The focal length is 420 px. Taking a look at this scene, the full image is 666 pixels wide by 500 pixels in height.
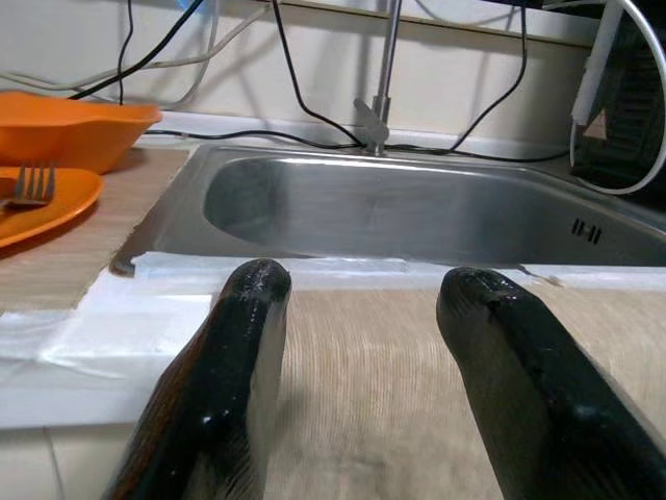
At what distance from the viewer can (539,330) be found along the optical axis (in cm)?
7.0

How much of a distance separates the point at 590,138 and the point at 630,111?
0.224 feet

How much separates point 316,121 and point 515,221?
0.343 m

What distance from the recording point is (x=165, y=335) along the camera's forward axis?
0.546 feet

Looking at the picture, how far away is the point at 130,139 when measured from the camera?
1.251ft

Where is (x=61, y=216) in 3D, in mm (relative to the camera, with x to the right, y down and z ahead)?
(-159, -18, 245)

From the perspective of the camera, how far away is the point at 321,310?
188mm

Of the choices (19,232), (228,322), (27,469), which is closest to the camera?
(228,322)

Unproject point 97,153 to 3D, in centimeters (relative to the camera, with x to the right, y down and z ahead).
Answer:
(-20.4, -8.1, 36.3)

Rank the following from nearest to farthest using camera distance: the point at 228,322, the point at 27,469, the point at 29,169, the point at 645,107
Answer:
the point at 228,322, the point at 27,469, the point at 29,169, the point at 645,107

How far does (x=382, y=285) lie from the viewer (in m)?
0.215

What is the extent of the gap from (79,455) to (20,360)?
6.6cm

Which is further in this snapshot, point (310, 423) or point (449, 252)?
point (449, 252)

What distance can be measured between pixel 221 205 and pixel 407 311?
336 millimetres

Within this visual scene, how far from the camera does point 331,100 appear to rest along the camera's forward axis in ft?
2.192

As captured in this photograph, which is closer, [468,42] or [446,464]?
[446,464]

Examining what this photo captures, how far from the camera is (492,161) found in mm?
725

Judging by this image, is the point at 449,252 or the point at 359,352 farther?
the point at 449,252

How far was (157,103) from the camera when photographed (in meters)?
0.626

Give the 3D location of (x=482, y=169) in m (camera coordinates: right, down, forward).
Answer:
(0.234, -0.120, 0.650)

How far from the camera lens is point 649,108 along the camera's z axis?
1.699 feet

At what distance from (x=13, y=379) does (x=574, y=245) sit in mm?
573

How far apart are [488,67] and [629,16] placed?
193 mm
